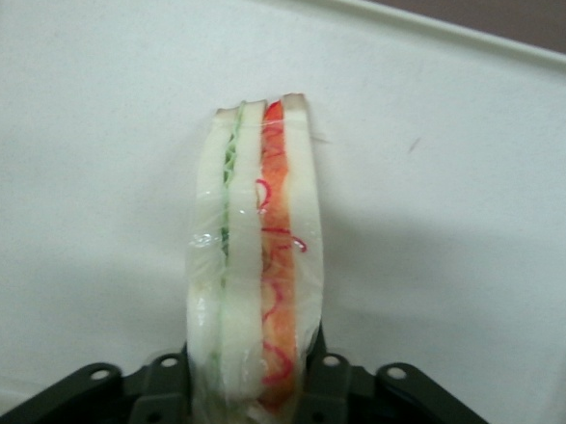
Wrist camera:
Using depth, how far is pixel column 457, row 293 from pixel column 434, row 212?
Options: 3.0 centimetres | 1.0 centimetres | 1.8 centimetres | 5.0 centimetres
5.0 centimetres
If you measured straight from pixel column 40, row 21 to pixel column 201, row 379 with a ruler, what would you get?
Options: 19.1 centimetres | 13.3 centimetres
19.1 centimetres
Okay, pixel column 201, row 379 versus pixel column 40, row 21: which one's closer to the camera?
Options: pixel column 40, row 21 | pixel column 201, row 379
pixel column 201, row 379
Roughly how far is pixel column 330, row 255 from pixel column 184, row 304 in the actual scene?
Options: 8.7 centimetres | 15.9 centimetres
8.7 centimetres
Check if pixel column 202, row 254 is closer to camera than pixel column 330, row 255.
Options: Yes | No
Yes
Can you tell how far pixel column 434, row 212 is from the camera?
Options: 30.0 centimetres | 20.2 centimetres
20.2 centimetres
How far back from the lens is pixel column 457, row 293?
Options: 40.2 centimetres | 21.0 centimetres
21.0 centimetres
